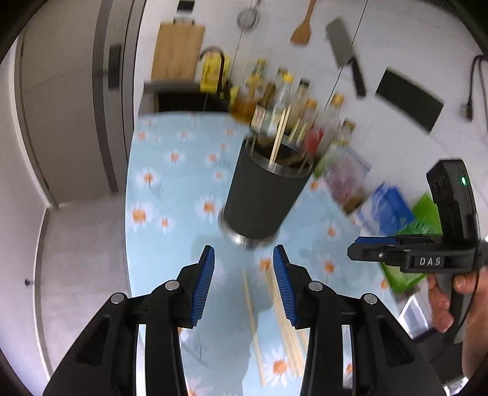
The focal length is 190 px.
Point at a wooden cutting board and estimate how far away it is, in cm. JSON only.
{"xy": [173, 62], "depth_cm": 77.7}
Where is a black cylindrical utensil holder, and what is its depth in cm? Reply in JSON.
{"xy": [263, 193], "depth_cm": 24.2}
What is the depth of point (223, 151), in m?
0.514
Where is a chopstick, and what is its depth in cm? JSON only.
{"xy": [244, 277], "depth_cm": 28.2}
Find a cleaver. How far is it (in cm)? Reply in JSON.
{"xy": [343, 58], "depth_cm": 36.2}
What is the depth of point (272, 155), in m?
0.283
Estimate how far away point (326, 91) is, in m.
0.466
